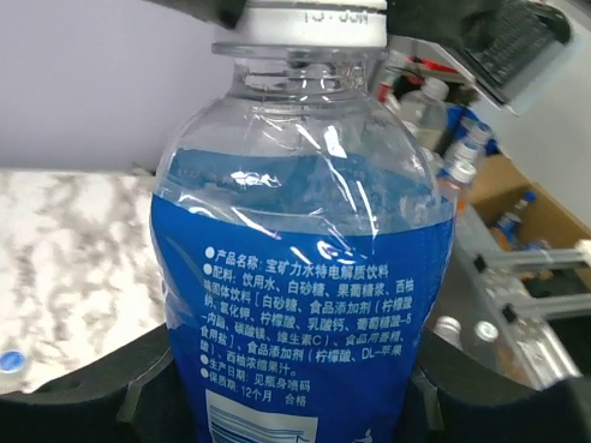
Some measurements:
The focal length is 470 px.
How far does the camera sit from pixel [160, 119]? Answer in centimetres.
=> It's roughly 81.1cm from the lens.
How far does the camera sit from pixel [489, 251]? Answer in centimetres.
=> It's roughly 89.4cm from the lens.
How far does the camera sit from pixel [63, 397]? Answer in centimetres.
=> It's roughly 6.4cm from the lens.
